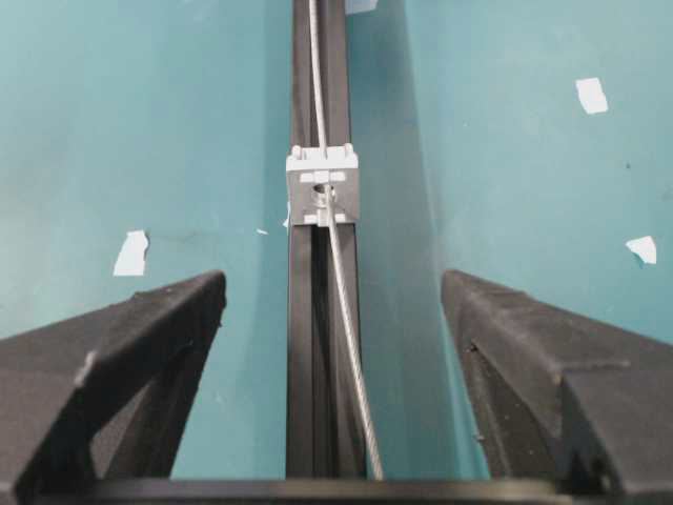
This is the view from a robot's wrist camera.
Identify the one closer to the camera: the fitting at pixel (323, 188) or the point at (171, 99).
The fitting at pixel (323, 188).
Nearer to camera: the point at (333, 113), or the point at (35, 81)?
The point at (333, 113).
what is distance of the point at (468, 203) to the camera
24.9 cm.
